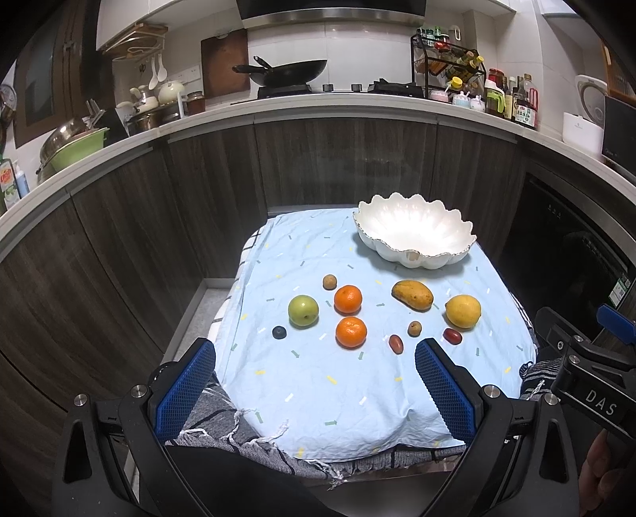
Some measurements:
If the aim is to nudge the mango so it ends up nearer the green apple, should the gripper contact the mango on its left or right side from the camera's perspective?
=> right
Between the mango and the blueberry, which would min() with key set to pixel x return, the mango or the blueberry?
=> the blueberry
If the green apple and the lemon were accidentally swapped, on which side of the lemon would the green apple then be, right or left?
=> right
